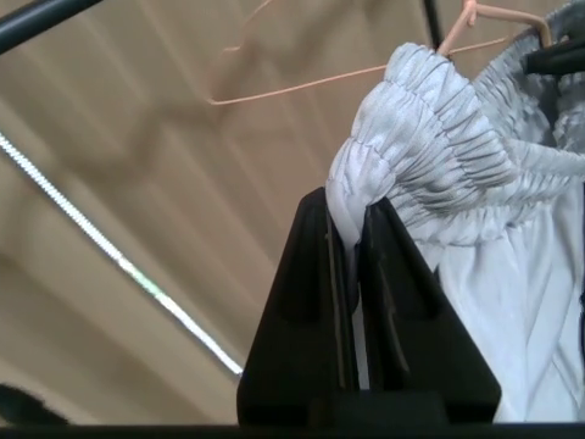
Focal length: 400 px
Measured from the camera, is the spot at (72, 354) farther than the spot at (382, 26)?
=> no
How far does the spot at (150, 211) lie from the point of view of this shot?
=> Estimated at 73.4 cm.
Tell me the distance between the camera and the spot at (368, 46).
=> 85.2 cm from the camera.
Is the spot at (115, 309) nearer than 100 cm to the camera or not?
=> yes
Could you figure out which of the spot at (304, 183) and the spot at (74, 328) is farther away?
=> The spot at (304, 183) is farther.
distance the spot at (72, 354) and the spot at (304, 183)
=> roughly 55.7 cm
